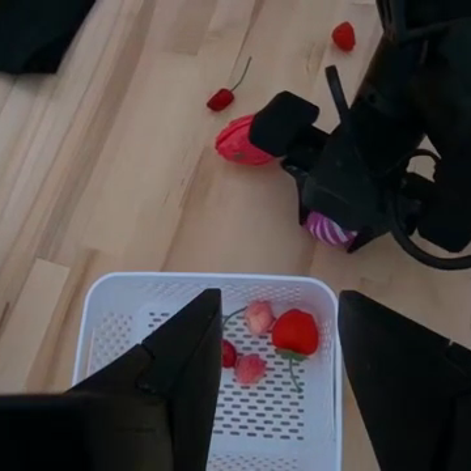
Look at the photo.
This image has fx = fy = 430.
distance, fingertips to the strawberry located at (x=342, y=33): 16.6 inches
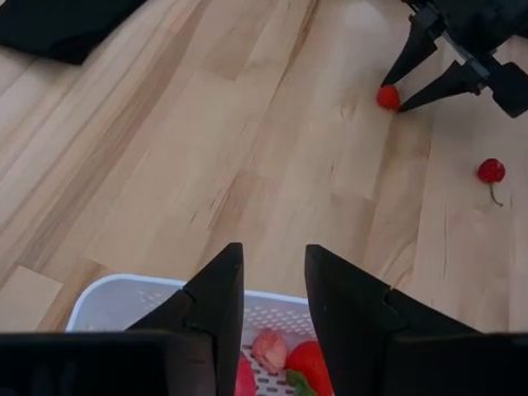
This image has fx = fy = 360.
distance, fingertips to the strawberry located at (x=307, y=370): 6.9 inches
